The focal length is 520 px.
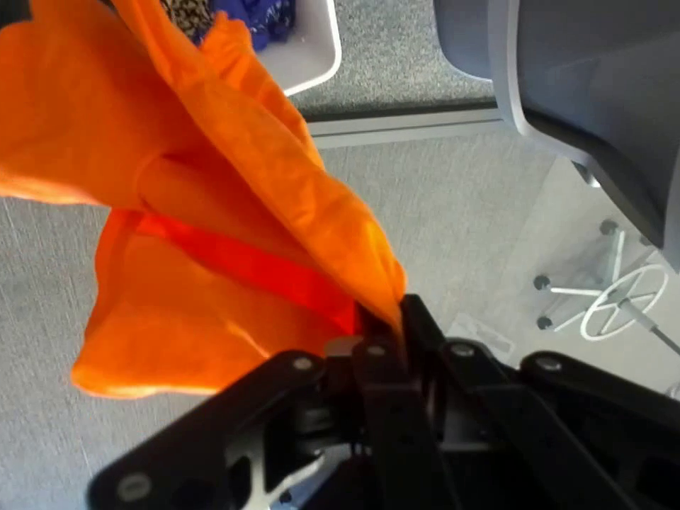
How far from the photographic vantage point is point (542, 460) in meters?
0.09

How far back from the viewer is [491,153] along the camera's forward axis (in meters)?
1.97

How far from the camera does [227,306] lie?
0.18 metres

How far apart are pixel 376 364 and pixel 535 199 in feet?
7.53

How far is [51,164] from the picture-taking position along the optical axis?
0.18 metres

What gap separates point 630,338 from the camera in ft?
9.62

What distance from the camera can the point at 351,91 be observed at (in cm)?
157.7

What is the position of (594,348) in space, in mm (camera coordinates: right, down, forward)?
(1354, 503, 2903)

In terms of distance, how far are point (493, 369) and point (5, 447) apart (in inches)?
98.79

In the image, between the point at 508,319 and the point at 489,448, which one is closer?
the point at 489,448

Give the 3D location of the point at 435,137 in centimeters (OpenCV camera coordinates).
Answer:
(32.2, -39.9, 180.0)

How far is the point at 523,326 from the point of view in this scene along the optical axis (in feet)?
9.72

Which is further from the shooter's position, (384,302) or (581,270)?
(581,270)

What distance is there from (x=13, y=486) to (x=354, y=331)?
8.950ft

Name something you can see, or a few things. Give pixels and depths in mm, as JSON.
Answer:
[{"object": "orange cloth", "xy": [195, 213], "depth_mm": 177}, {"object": "white box", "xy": [313, 49], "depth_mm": 608}]

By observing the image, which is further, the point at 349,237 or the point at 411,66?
the point at 411,66

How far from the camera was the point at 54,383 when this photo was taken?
6.289 ft

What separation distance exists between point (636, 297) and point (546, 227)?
31.40 inches
